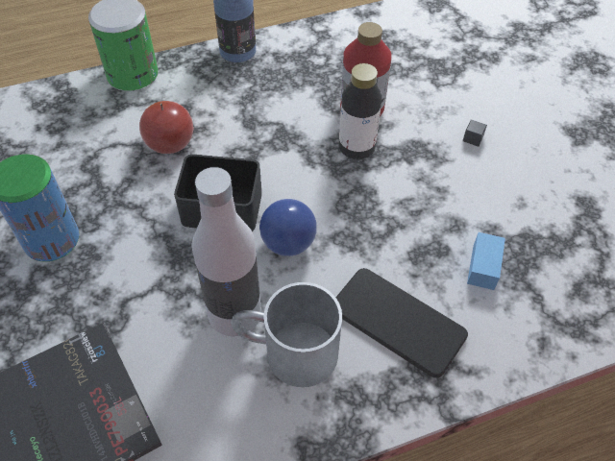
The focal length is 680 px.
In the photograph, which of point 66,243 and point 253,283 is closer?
point 253,283

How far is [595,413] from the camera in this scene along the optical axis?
1353 mm

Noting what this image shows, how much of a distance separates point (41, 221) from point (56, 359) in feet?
0.490

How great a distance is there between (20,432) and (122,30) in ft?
1.658

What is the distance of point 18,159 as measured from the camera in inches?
28.69

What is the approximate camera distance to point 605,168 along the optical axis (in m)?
0.890

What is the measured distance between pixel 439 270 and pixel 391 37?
1.374 feet

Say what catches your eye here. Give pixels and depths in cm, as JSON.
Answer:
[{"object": "bottle", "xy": [224, 254], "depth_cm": 62.3}, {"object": "block", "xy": [486, 261], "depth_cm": 77.2}, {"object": "can", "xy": [124, 43], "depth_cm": 89.4}, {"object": "phone", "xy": [401, 322], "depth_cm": 74.7}]

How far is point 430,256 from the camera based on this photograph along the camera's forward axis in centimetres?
80.7

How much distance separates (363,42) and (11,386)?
56.4 centimetres

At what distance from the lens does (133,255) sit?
2.639ft

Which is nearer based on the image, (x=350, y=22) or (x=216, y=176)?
(x=216, y=176)

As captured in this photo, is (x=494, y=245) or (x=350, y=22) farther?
(x=350, y=22)

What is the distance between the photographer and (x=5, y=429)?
67.1cm

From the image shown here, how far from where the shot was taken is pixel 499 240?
2.588ft

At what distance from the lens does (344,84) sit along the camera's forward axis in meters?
0.903

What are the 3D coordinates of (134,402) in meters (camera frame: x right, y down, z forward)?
(-0.176, 0.175, 0.688)

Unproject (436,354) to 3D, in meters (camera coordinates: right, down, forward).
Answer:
(0.138, 0.133, 0.725)
